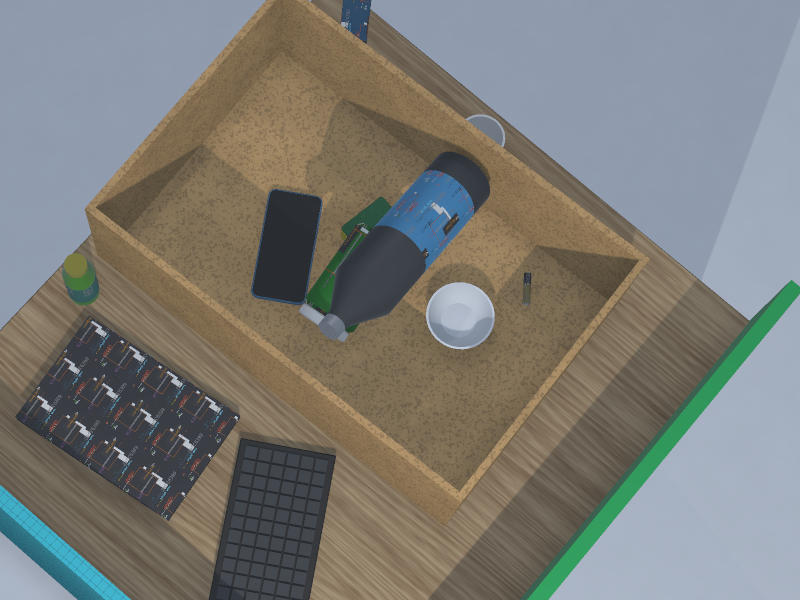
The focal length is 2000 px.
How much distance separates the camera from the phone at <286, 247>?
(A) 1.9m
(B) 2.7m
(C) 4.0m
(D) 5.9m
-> (B)
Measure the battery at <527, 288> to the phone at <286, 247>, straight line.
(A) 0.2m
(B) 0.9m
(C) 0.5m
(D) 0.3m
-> (D)
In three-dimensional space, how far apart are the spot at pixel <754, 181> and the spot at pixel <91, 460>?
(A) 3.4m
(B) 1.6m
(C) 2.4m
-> (B)
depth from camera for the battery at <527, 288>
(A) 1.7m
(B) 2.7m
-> (B)
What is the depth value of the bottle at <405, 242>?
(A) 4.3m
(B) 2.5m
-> (B)
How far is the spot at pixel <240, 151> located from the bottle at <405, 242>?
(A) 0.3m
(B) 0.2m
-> (A)
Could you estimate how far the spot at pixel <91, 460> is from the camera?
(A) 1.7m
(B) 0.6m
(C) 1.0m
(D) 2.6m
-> (D)
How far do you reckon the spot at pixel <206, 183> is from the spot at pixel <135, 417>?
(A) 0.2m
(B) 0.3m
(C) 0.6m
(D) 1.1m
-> (B)
